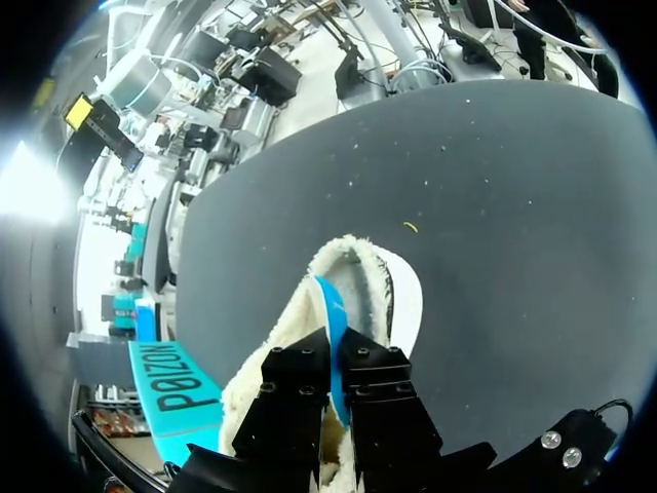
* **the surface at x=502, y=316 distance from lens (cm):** 10.9
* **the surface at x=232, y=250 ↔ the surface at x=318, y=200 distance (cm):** 17.3
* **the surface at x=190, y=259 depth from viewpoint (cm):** 43.3
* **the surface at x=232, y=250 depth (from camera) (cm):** 30.7
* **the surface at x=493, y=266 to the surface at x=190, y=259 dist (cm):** 54.8
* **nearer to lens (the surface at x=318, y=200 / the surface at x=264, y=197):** surface at x=318, y=200
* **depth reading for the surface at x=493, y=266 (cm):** 11.9
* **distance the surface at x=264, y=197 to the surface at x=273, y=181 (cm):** 2.6
